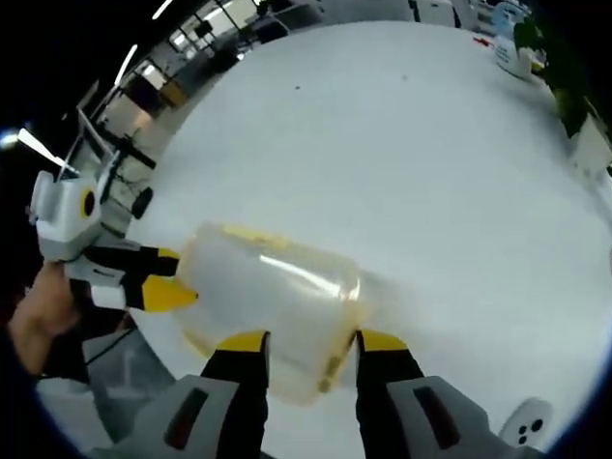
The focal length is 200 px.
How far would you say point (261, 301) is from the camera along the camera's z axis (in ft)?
0.680

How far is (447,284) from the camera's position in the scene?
5.93 inches

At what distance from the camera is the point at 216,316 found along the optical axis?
231 mm

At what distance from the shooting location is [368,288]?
0.179m

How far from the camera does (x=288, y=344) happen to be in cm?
17.0

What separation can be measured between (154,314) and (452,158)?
1.775 ft

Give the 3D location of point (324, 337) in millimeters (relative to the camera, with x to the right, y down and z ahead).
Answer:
(16, 97, 165)

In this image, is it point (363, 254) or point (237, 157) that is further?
point (237, 157)

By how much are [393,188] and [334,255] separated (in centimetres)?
9.6

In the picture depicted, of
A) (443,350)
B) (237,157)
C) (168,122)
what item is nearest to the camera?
(443,350)

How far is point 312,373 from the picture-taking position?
163mm

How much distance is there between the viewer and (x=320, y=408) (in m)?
0.150

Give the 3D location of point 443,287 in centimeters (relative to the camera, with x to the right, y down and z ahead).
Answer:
(12.5, 5.3, 15.1)

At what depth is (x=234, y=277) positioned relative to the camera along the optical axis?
240mm

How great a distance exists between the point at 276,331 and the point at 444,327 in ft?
0.525

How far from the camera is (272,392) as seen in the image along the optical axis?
17.1 centimetres

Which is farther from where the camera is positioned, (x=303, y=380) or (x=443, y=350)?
(x=303, y=380)

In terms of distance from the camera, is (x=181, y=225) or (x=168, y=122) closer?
(x=181, y=225)

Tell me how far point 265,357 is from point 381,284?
0.131m

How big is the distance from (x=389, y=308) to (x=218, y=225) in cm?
25.1

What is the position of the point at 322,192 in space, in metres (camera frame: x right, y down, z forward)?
(0.019, -0.043, 0.234)

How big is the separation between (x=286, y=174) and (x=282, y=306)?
168mm

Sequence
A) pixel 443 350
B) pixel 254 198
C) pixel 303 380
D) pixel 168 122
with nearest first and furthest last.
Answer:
pixel 443 350
pixel 303 380
pixel 254 198
pixel 168 122
